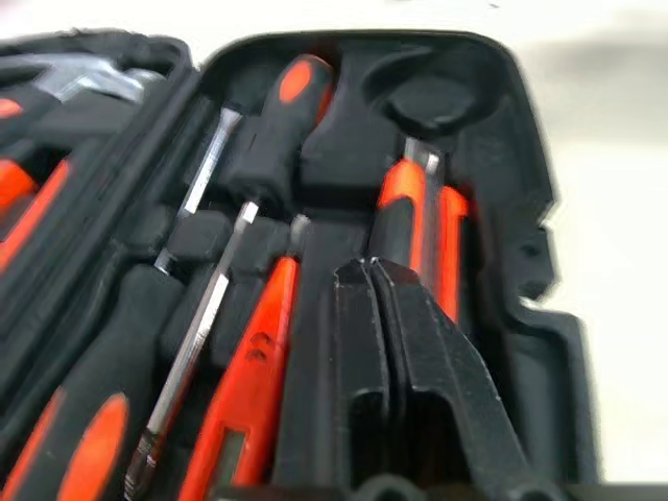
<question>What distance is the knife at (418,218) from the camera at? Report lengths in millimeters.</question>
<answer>121 mm, roughly.</answer>
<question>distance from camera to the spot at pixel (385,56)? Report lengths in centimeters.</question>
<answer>18.2 cm or so.</answer>
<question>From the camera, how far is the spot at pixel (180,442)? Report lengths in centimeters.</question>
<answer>Maybe 10.3 cm.</answer>
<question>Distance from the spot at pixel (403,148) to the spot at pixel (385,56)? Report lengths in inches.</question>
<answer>Best guess: 2.3 in.</answer>
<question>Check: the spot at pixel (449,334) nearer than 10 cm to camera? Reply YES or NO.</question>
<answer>YES</answer>
